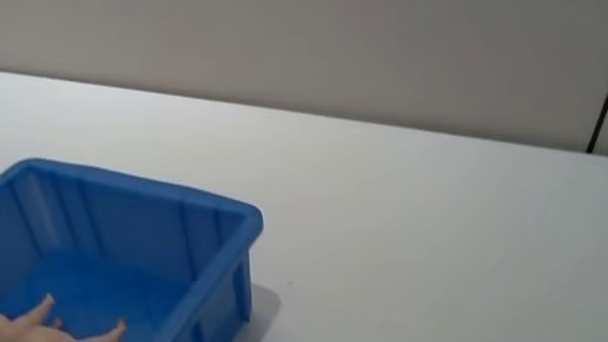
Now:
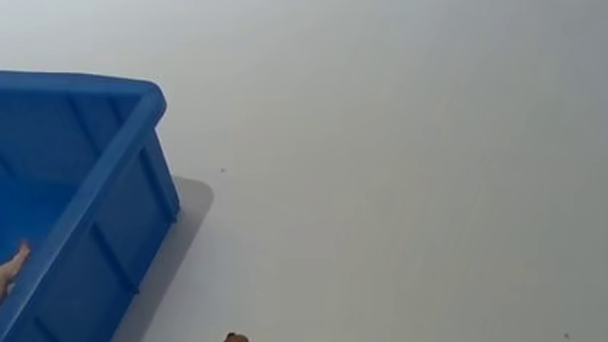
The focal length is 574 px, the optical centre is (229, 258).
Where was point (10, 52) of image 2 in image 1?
[107, 147]
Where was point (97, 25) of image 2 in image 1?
[186, 136]
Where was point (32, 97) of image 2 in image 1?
[147, 200]
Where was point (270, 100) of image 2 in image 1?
[335, 228]
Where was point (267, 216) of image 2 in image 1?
[328, 330]
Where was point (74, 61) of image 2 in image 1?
[164, 164]
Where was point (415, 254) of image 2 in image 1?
out of view
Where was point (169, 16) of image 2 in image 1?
[250, 139]
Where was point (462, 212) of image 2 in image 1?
out of view
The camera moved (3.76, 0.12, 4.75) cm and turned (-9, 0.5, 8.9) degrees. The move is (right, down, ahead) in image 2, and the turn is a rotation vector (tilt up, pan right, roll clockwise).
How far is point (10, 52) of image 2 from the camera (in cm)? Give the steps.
Same point in image 1: (107, 147)
Lens distortion: small
Without the rotation = (107, 147) rotated by (9, -0.5, -8.9) degrees = (73, 72)
Disparity in x = 73 - 10 = 63 px
Pixels from centre = 73 - 229 = -156 px
Depth = (focal length * move right - pixels from centre * move ahead) / disparity = (574 * 3.76 - (-156) * 4.75) / 63 = (2158.24 - (-741)) / 63 = 2899.24 / 63 = 46.0 cm
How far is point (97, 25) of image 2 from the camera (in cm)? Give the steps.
Same point in image 1: (186, 136)
Lens distortion: small
Without the rotation = (186, 136) rotated by (9, -0.5, -8.9) degrees = (152, 47)
Disparity in x = 152 - 97 = 55 px
Pixels from centre = 152 - 229 = -77 px
Depth = (focal length * move right - pixels from centre * move ahead) / disparity = (574 * 3.76 - (-77) * 4.75) / 55 = (2158.24 - (-365.75)) / 55 = 2523.99 / 55 = 45.9 cm
